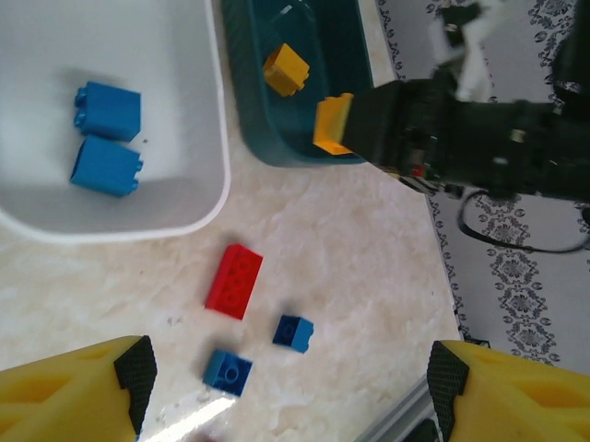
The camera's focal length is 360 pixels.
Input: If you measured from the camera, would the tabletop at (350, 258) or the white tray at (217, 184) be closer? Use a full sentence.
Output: Looking at the tabletop at (350, 258) and the white tray at (217, 184), the camera sits closer to the white tray.
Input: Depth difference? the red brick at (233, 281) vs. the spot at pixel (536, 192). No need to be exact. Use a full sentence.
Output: Compared with the spot at pixel (536, 192), the red brick at (233, 281) is farther from the lens by 5in.
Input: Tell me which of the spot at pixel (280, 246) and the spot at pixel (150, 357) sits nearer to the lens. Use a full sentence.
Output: Looking at the spot at pixel (280, 246) and the spot at pixel (150, 357), the camera sits closer to the spot at pixel (150, 357).
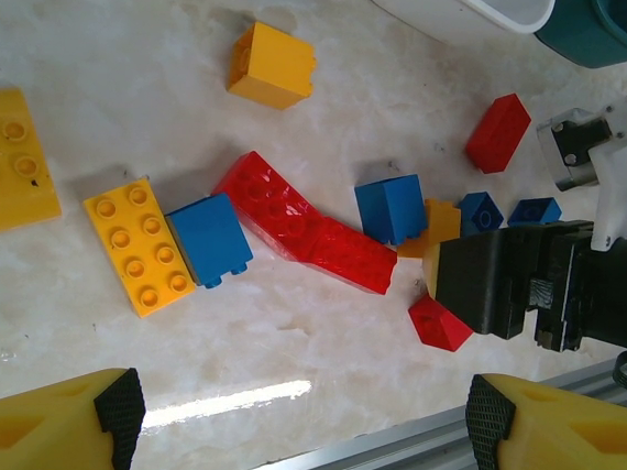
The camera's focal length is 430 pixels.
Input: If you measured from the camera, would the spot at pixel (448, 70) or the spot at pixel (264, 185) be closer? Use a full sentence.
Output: Looking at the spot at pixel (448, 70) and the spot at pixel (264, 185), the camera sits closer to the spot at pixel (264, 185).
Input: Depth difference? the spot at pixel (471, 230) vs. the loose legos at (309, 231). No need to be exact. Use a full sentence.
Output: Compared with the loose legos at (309, 231), the spot at pixel (471, 230) is farther from the lens by 3in.
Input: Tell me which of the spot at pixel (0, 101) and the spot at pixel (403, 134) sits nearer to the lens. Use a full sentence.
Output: Looking at the spot at pixel (0, 101) and the spot at pixel (403, 134), the camera sits closer to the spot at pixel (0, 101).
